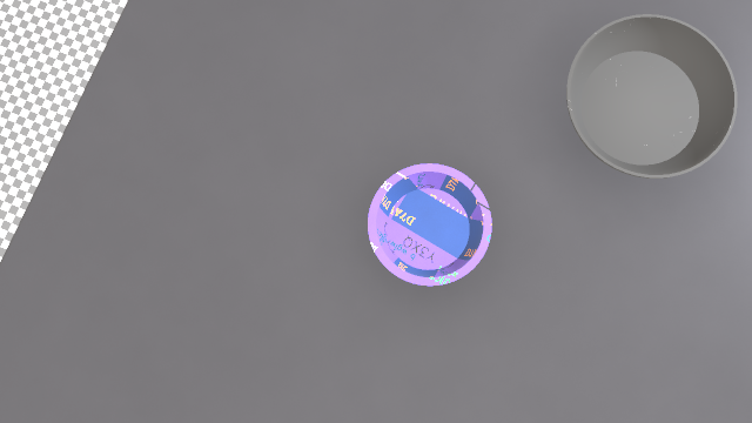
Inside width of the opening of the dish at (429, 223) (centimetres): 6 cm
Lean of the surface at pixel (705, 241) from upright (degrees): 90°
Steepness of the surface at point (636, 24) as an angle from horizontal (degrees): 73°
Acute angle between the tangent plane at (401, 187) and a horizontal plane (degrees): 68°
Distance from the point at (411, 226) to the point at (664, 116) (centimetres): 16 cm
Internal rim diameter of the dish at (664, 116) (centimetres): 9 cm
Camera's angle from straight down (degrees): 11°
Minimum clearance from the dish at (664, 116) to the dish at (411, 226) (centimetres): 6 cm
